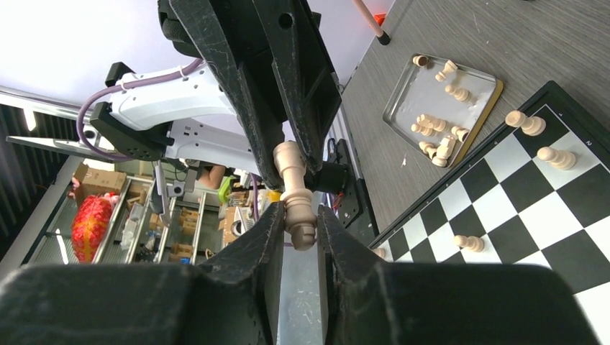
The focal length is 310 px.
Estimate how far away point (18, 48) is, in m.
0.700
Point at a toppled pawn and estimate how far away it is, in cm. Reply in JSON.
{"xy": [560, 158], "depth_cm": 23.9}
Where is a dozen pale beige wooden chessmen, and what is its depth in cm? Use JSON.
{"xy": [532, 125], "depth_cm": 26.9}
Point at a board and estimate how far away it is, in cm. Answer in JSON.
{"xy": [507, 200], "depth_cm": 28.6}
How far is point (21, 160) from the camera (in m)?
3.358
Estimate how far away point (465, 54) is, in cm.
40.2
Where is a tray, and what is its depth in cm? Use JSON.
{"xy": [420, 97], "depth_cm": 46.8}
